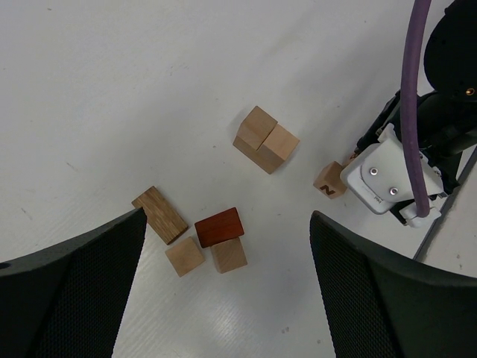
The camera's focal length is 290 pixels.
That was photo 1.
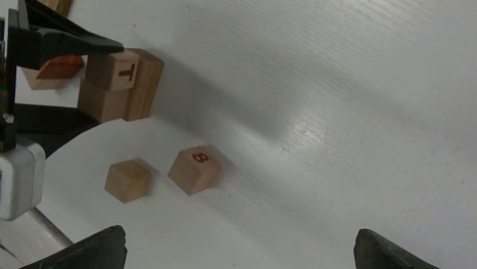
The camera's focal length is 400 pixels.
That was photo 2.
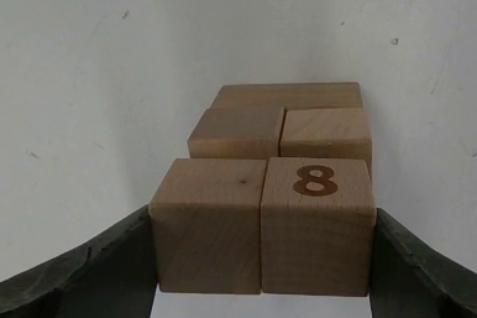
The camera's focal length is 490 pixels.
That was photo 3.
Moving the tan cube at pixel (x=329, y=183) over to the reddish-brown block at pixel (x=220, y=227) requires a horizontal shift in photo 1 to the left.
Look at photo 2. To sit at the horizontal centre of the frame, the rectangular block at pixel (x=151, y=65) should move right.
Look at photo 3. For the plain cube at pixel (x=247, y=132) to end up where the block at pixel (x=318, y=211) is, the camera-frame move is 21 millimeters to the right, 22 millimeters down and 37 millimeters back.
